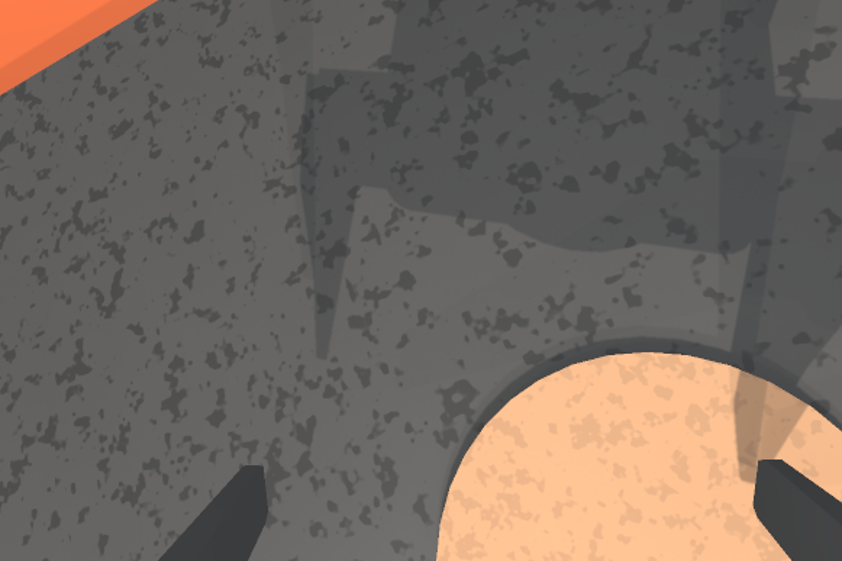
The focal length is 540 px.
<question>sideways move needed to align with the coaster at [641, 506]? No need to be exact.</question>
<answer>3 cm right.</answer>
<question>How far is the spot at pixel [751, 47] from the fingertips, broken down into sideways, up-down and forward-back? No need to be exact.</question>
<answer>6 cm right, then 8 cm up, then 5 cm forward.</answer>
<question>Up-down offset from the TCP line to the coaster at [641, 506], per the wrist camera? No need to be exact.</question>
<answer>1 cm down.</answer>
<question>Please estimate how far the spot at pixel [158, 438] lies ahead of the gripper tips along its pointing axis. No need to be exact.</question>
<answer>5 cm.</answer>
